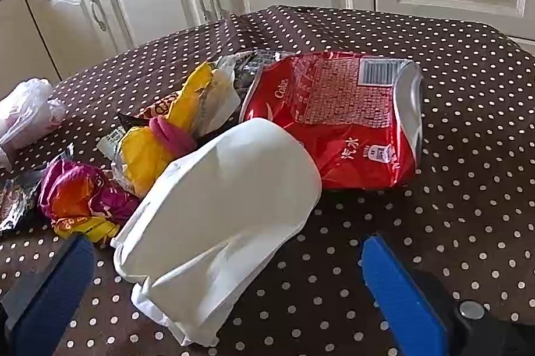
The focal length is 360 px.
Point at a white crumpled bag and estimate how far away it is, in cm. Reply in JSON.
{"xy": [222, 224], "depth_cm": 13.3}
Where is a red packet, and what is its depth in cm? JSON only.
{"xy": [338, 120], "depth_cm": 18.0}
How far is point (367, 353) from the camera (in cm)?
11.2
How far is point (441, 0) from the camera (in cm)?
62.4
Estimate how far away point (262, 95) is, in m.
0.18
